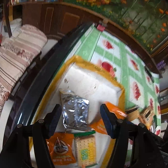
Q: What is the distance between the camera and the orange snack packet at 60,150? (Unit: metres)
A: From the lens, the orange snack packet at 60,150 is about 0.113 metres away.
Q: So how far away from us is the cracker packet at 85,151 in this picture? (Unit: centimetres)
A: In camera coordinates, the cracker packet at 85,151 has a depth of 13.1 centimetres.
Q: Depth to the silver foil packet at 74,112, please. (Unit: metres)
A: In camera coordinates, the silver foil packet at 74,112 has a depth of 0.158 metres.
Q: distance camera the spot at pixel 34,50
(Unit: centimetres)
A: The camera is separated from the spot at pixel 34,50 by 42.3 centimetres.
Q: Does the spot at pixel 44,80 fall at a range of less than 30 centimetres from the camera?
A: yes
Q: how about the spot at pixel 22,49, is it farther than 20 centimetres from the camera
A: yes
